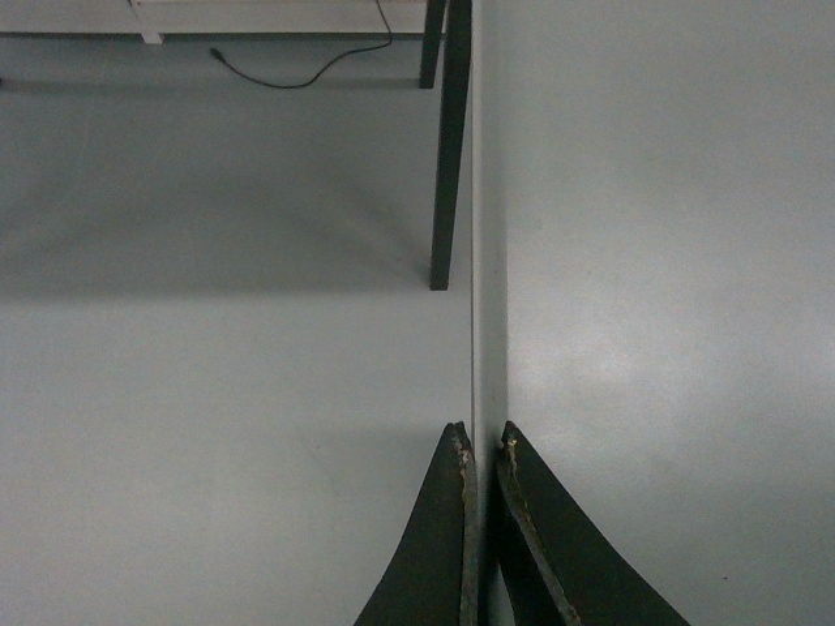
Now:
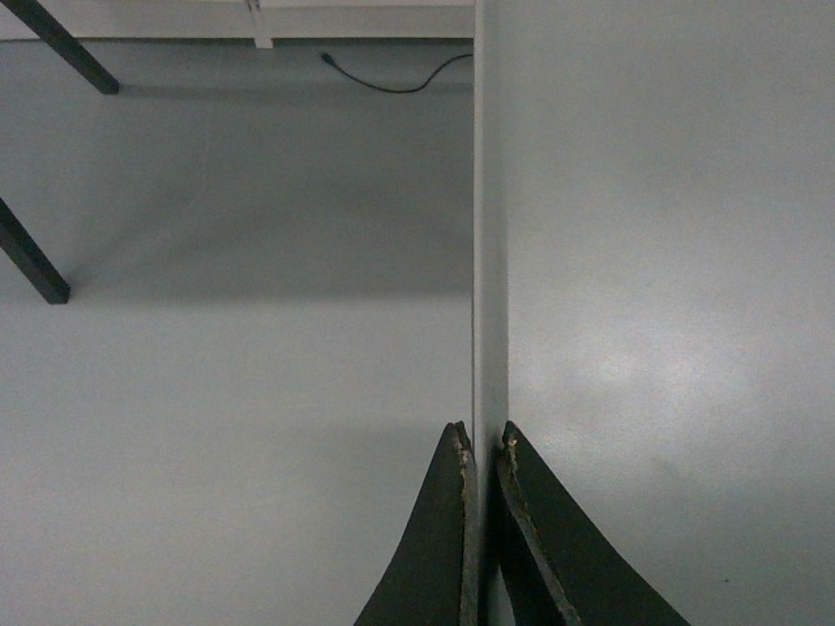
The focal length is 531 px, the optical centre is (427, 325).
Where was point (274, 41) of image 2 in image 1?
[162, 36]
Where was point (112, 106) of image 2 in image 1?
out of view
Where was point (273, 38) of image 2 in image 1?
[160, 33]
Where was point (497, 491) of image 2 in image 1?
on the gripper
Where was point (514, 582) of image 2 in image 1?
on the gripper
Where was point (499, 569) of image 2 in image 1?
on the gripper
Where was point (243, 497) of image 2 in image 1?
[81, 497]
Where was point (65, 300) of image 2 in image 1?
out of view
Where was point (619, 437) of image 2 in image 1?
moved
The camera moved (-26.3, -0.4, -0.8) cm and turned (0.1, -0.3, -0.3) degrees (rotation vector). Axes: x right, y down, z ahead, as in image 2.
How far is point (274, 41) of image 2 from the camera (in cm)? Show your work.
In image 1: (162, 36)
Lens distortion: small
With the camera's turn undone = (162, 36) rotated by (-0.1, 0.3, 0.3) degrees = (167, 37)
Parallax in x = 167 - 274 = -107 px
Pixels from centre = 167 - 427 = -260 px
Depth = (focal length * move right - pixels from centre * move ahead) / parallax = (531 * (-26.3) - (-260) * (-0.8)) / (-107) = (-13965.3 - 208) / (-107) = -14173.3 / (-107) = 132.5 cm
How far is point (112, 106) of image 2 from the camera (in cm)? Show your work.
In image 1: out of view, so can't triangulate
Estimated depth: about 121.5 cm
